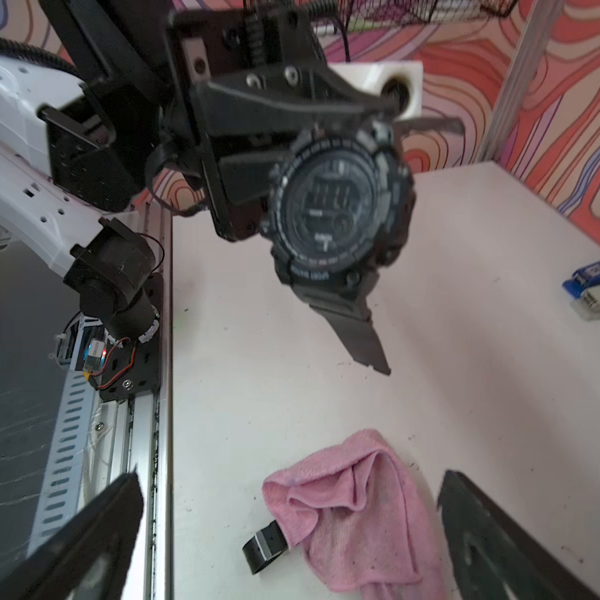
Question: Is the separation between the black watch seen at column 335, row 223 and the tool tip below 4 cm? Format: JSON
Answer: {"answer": false}

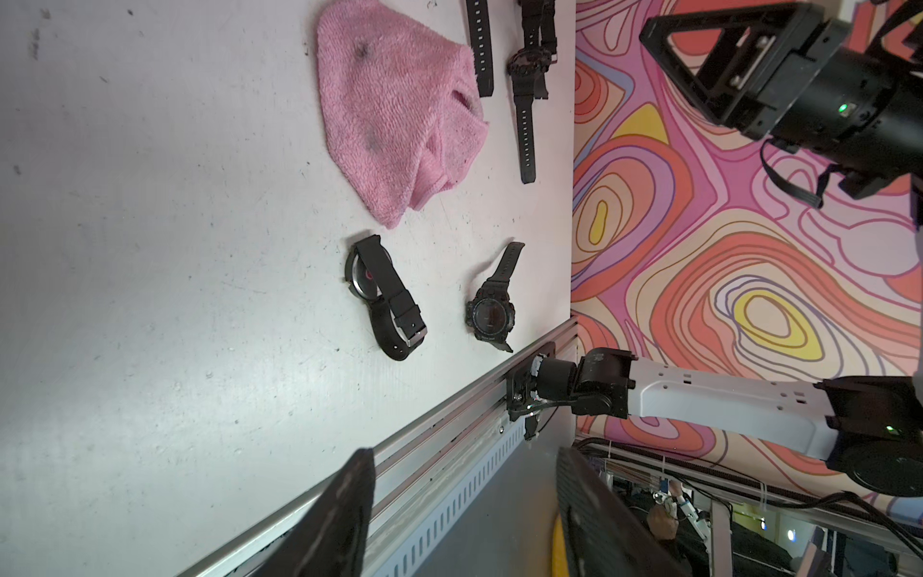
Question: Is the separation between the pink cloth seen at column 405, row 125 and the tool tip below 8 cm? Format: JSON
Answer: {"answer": false}

